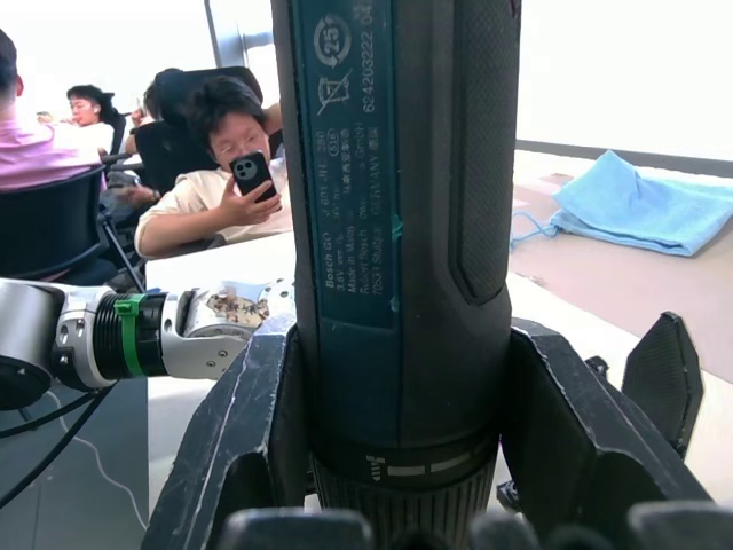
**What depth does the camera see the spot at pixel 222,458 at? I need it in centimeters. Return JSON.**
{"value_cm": 5.7}

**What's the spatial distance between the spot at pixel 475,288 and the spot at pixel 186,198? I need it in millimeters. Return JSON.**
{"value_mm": 1096}

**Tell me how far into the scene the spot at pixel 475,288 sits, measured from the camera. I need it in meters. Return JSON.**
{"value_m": 0.066}

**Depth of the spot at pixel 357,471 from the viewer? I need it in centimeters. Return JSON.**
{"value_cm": 7.6}

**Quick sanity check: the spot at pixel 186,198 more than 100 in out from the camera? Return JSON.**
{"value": false}

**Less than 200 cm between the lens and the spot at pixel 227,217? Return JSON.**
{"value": true}

